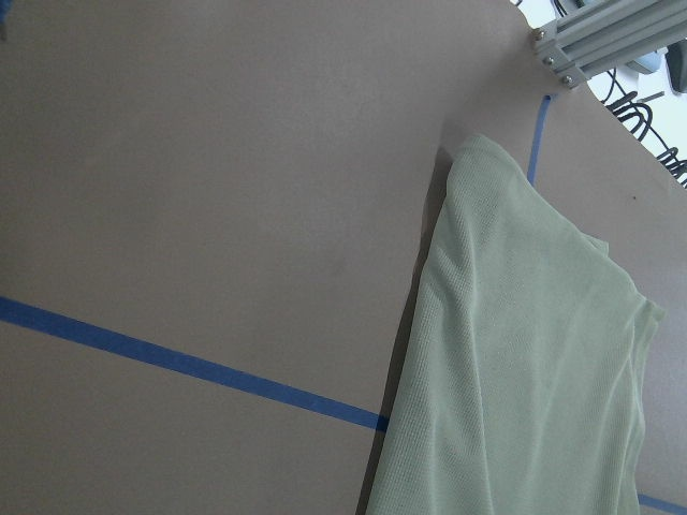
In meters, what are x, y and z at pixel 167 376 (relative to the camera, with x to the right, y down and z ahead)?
(-0.091, 0.060, 0.259)

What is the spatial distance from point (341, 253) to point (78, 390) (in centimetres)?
17.0

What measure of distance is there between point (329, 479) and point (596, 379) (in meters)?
0.312

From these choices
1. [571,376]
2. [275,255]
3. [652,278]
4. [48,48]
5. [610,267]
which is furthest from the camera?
[652,278]

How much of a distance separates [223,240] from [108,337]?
0.079 m

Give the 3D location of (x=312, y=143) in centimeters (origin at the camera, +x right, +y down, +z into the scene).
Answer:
(-2.1, -7.7, 32.9)

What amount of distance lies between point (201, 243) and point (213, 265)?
1.4 cm

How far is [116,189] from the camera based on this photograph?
0.838 ft

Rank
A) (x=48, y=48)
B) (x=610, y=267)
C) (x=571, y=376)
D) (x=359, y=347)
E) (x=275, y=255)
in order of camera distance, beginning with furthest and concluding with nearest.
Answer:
(x=610, y=267) → (x=571, y=376) → (x=359, y=347) → (x=275, y=255) → (x=48, y=48)

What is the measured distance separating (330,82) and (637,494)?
503 mm

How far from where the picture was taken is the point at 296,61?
0.329 meters

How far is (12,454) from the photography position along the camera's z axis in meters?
0.217

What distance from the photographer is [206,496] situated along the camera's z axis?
0.263 metres

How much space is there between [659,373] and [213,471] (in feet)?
1.700

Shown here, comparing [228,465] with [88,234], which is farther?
[228,465]

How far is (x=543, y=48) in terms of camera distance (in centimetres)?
48.2

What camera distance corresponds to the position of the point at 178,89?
281 millimetres

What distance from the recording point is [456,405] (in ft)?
1.207

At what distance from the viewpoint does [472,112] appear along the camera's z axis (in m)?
0.428

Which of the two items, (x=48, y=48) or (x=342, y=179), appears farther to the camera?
(x=342, y=179)

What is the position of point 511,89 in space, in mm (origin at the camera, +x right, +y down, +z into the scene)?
(155, -159, 463)

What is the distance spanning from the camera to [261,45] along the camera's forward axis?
315 millimetres

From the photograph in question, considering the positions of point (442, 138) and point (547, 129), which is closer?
point (442, 138)
